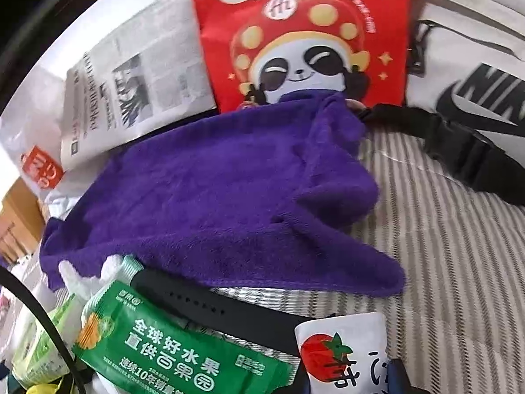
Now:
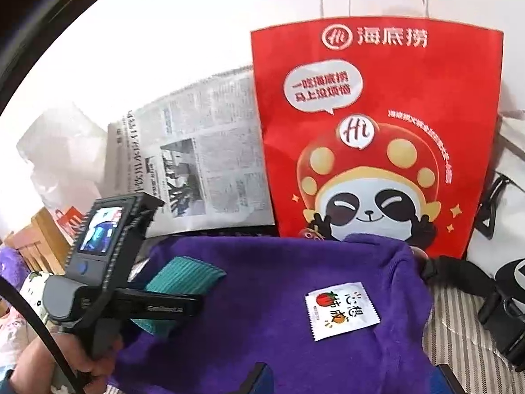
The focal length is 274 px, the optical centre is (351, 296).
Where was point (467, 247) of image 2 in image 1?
[404, 94]
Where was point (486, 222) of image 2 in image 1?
[417, 63]
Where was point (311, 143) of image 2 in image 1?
[241, 27]
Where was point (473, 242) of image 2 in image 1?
[409, 87]
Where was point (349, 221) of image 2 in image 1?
[281, 84]
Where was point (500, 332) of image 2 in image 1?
[447, 153]
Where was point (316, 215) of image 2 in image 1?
[251, 86]
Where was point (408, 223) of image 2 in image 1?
[339, 76]
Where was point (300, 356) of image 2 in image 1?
[228, 192]
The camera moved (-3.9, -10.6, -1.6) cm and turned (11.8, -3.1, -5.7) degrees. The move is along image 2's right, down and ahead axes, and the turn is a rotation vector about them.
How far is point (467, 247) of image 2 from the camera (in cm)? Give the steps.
In image 1: (404, 94)
Lens distortion: too large to triangulate
Depth by eye ≈ 28.7 cm
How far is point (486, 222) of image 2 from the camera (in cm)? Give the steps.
In image 1: (417, 63)
Lens distortion: too large to triangulate
Depth by eye ≈ 24.7 cm
